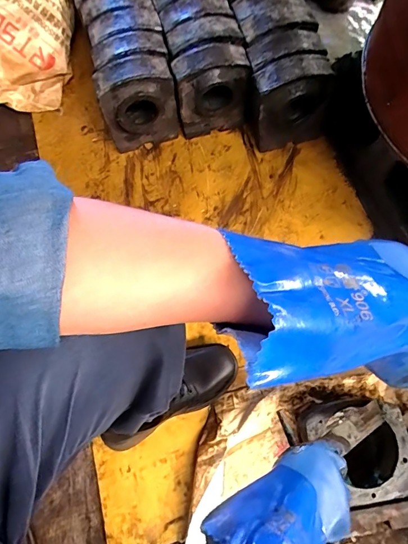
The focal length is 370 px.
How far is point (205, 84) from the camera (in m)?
0.797
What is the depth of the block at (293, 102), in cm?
79.5
